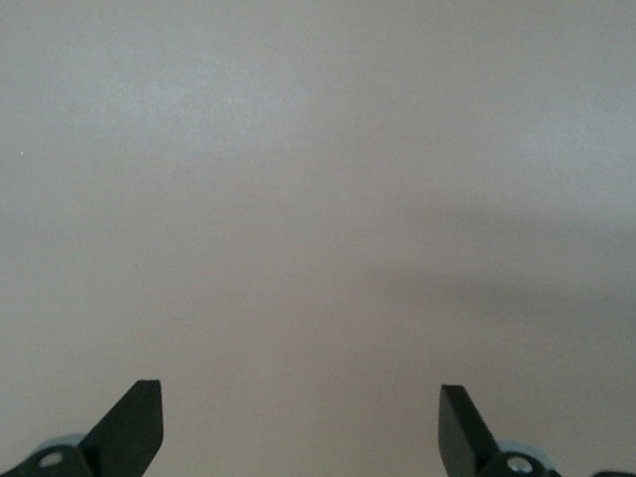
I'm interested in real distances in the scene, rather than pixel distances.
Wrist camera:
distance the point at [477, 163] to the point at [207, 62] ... 36.4 cm.
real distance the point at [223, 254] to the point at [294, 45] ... 28.3 cm.
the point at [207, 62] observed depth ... 59.1 cm.
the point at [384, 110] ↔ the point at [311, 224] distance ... 17.3 cm.
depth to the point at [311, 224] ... 61.9 cm.
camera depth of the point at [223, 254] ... 63.1 cm.
